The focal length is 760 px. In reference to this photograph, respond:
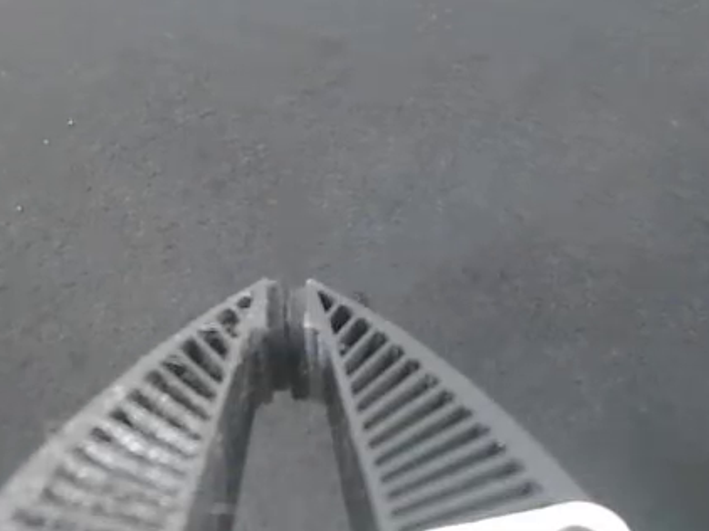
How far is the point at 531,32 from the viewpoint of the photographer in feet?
0.802

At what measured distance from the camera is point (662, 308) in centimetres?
18.6

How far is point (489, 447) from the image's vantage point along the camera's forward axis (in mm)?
99

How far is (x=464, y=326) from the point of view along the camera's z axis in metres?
0.199

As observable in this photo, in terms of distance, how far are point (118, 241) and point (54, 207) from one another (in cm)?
3.3

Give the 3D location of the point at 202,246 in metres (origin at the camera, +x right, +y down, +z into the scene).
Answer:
(-0.047, -0.006, 0.236)

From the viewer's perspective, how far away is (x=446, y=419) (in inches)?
4.11

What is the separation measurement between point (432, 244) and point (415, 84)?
0.063 m

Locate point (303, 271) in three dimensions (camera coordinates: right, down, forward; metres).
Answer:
(-0.015, 0.002, 0.221)

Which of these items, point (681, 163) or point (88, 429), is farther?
point (681, 163)

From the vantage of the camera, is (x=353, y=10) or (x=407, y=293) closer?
(x=407, y=293)

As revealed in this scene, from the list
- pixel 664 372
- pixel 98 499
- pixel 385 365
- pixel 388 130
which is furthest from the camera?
pixel 388 130

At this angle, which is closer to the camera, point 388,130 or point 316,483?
point 316,483

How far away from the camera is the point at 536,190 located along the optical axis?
0.700 ft

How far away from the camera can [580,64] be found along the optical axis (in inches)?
9.14

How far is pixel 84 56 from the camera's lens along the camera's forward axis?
30.1 centimetres

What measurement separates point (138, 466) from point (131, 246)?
6.21 inches

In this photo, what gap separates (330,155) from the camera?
9.49 inches

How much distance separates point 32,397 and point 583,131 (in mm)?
178

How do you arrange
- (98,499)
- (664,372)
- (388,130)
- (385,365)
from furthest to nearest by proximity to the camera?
1. (388,130)
2. (664,372)
3. (385,365)
4. (98,499)

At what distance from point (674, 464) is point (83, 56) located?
0.841ft

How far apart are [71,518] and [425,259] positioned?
0.137m

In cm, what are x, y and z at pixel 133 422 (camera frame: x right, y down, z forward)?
(-2.9, 2.1, 10.3)
